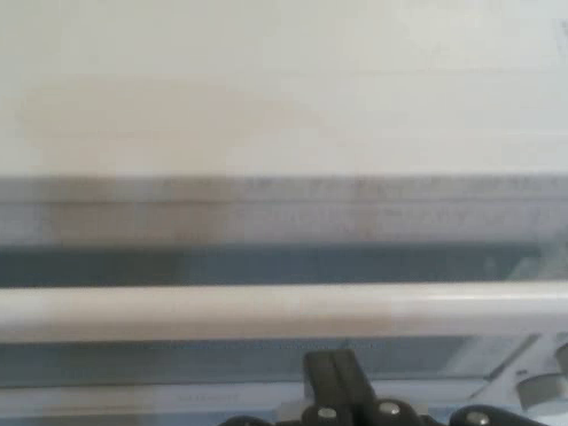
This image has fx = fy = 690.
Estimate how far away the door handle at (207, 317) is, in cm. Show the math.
Actual size ≈ 2.1 cm
Opposite edges: (207, 287), (208, 339)
Apparent size = √((208 - 207)² + (339 - 287)²) = 52 px
Depth = focal length × actual size / apparent size = 690 × 2.1 / 52 = 27.9 cm
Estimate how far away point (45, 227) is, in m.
0.297
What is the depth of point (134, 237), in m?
0.305
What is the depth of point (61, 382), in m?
0.480
